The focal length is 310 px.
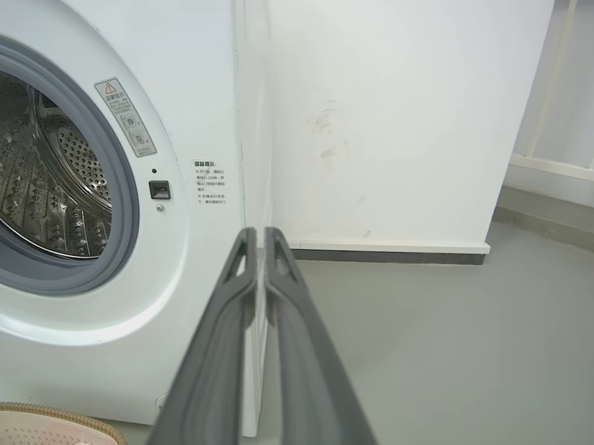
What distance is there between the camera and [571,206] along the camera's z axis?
4.535ft

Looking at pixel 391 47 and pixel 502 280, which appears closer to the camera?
pixel 391 47

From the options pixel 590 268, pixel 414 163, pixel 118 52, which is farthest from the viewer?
pixel 590 268

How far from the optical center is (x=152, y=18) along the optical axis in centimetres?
24.0

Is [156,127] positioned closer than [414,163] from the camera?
Yes

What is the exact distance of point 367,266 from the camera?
3.465ft

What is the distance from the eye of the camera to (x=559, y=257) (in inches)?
44.29

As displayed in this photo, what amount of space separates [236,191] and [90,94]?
179 mm

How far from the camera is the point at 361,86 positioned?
32.73 inches

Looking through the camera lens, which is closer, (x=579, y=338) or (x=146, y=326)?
(x=146, y=326)

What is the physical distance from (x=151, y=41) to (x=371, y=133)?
2.386 feet

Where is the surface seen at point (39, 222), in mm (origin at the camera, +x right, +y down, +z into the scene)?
(-579, -1, 612)

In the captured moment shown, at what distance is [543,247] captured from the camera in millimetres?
1189

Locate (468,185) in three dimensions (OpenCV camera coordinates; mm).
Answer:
(498, -111, 959)

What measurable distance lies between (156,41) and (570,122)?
1.573 m

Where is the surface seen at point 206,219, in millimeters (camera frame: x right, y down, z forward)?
(-99, -3, 326)

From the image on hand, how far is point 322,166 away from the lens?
932mm

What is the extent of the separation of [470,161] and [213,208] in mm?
855

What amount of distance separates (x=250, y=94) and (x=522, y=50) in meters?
0.804

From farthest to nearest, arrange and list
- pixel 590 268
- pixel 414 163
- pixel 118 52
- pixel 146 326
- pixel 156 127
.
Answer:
1. pixel 590 268
2. pixel 414 163
3. pixel 146 326
4. pixel 156 127
5. pixel 118 52

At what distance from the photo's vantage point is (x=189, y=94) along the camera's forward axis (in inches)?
10.52

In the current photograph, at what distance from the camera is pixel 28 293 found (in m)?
0.404

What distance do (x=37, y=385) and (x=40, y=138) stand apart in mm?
543
